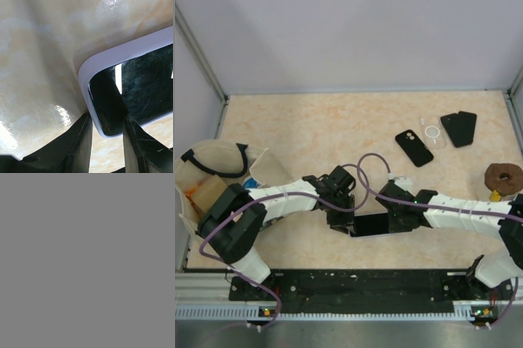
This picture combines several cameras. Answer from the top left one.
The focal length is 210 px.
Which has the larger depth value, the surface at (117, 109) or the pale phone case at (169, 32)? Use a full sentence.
Ranking the surface at (117, 109) and the pale phone case at (169, 32) by depth, the farther comes out as the surface at (117, 109).
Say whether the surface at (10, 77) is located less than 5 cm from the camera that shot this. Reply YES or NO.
NO
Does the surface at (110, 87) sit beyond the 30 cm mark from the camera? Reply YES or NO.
NO
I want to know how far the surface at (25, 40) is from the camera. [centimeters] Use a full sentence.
From where the picture was taken, the surface at (25, 40) is about 9.9 cm away.
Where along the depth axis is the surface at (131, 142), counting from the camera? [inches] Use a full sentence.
The estimated depth of the surface at (131, 142) from the camera is 3.6 in.
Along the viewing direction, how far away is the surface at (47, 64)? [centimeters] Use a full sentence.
The camera sees the surface at (47, 64) at a depth of 11.1 cm.
